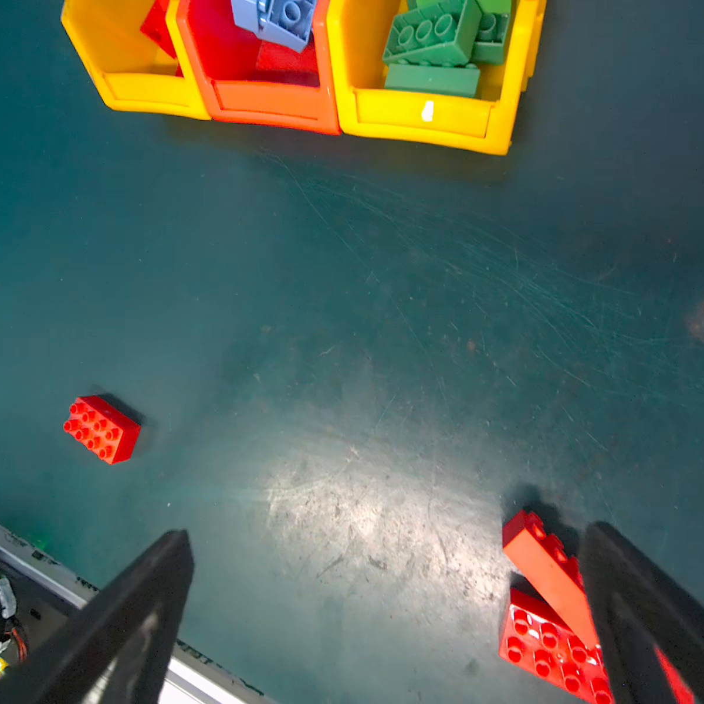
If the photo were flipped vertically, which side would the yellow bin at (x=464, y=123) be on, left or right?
right
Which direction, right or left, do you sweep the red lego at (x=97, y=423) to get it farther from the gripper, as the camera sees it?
left
